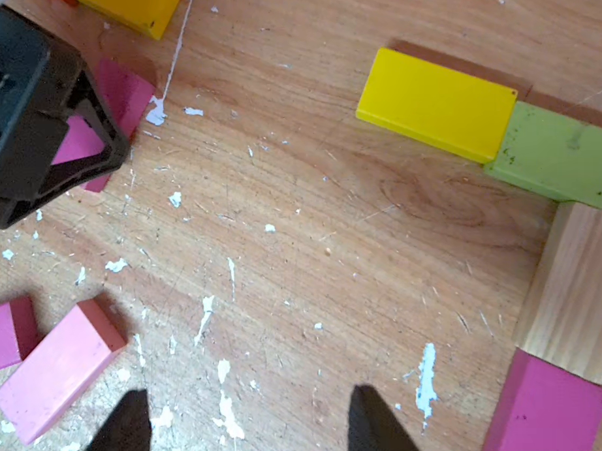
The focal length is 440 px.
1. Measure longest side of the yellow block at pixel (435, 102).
2.4 inches.
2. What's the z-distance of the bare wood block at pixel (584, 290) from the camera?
6.8 inches.
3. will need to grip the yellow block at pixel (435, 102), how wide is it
1.3 inches.
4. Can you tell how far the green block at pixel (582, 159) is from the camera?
7.0 inches.
